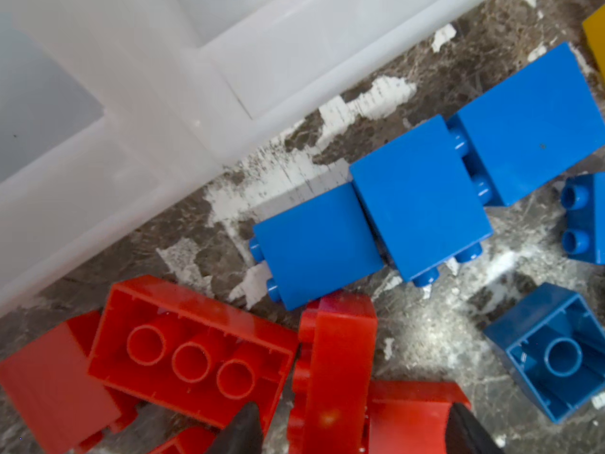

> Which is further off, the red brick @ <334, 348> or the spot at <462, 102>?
the spot at <462, 102>
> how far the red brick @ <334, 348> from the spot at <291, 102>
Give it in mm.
around 71 mm
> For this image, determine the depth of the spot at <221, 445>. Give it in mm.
around 79 mm
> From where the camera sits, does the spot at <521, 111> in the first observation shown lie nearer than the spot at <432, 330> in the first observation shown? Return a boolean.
true
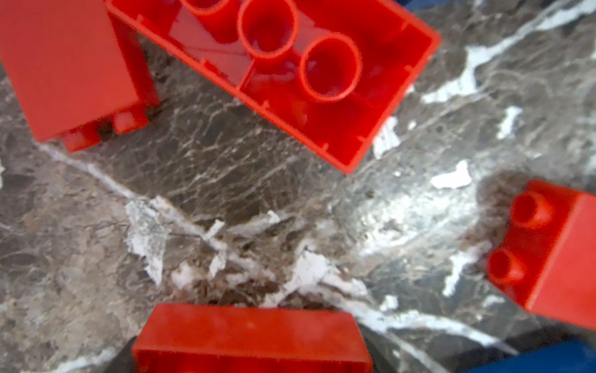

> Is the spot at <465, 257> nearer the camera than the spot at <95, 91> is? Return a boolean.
false
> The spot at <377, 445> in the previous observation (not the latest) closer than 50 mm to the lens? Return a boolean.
false
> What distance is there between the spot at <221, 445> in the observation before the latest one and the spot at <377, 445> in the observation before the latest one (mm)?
around 67 mm
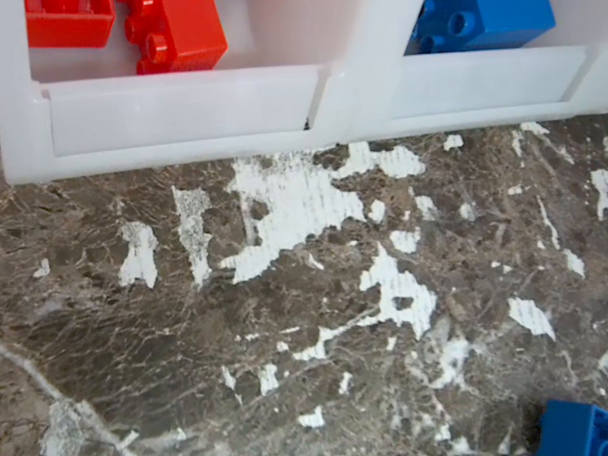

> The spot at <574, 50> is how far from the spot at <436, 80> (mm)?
around 66 mm
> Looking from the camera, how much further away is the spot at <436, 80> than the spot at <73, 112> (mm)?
around 71 mm
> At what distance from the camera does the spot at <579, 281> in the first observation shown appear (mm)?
around 117 mm
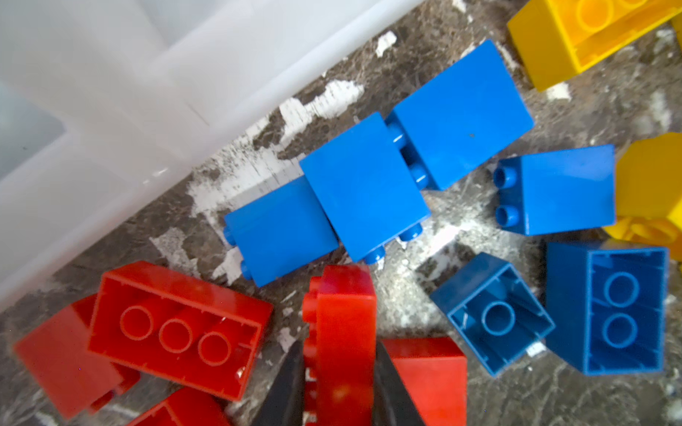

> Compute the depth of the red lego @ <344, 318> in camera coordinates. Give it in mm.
around 80 mm
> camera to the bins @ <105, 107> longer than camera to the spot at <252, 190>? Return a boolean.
false
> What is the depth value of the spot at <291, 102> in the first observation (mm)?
around 97 mm
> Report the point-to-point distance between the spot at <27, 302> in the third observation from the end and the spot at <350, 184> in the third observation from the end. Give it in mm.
around 121 mm
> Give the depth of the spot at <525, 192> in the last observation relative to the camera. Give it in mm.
around 104 mm
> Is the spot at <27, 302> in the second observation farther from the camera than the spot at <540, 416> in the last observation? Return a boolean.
false
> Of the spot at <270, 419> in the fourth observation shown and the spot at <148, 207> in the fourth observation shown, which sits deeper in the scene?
the spot at <148, 207> in the fourth observation shown
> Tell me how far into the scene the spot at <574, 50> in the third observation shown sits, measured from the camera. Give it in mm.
around 244 mm
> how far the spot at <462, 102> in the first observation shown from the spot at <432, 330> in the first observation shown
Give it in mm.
around 88 mm
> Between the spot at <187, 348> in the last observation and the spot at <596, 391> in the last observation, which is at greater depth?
the spot at <596, 391> in the last observation
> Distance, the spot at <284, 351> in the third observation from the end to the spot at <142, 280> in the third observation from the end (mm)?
around 53 mm
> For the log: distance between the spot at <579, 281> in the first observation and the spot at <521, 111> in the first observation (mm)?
around 77 mm
